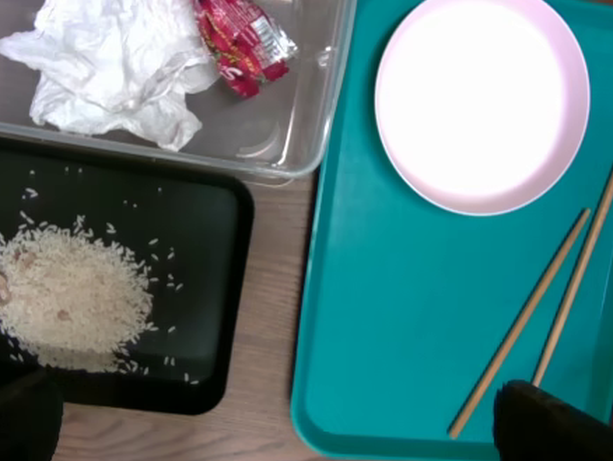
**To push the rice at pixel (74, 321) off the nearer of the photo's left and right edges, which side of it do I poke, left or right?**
Right.

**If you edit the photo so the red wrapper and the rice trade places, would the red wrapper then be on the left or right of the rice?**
Left.

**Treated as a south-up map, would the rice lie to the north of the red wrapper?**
Yes.

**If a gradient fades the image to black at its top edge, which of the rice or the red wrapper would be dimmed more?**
The red wrapper.

